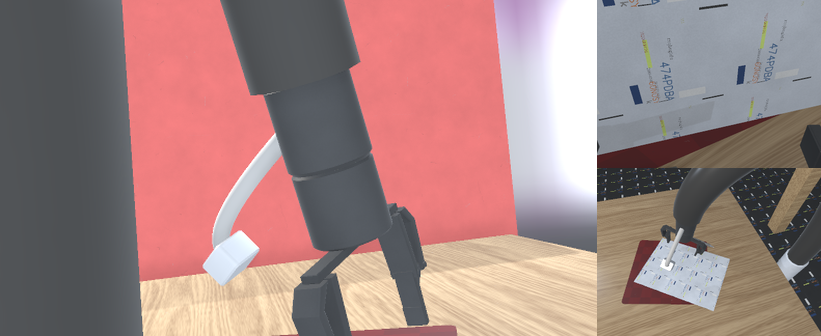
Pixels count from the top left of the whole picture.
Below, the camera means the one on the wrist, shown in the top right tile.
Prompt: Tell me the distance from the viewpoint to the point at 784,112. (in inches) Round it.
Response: around 7in

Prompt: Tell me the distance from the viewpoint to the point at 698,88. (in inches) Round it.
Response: around 5in

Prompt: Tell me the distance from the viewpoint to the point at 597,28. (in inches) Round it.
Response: around 4in

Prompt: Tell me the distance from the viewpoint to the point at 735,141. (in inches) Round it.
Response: around 7in

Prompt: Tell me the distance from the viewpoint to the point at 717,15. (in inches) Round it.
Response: around 4in

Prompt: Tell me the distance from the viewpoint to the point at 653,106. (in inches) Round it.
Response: around 5in

